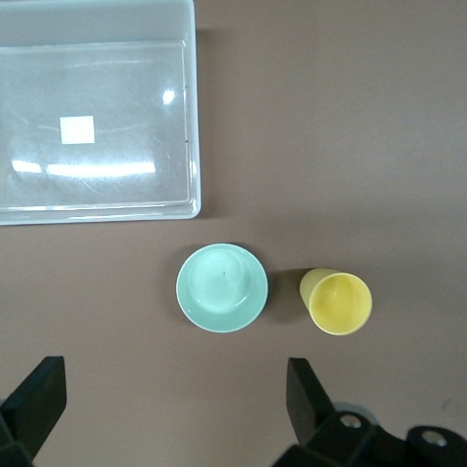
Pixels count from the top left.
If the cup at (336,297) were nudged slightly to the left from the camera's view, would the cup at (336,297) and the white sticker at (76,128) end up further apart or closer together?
closer together
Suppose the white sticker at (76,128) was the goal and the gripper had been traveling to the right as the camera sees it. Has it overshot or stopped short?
overshot
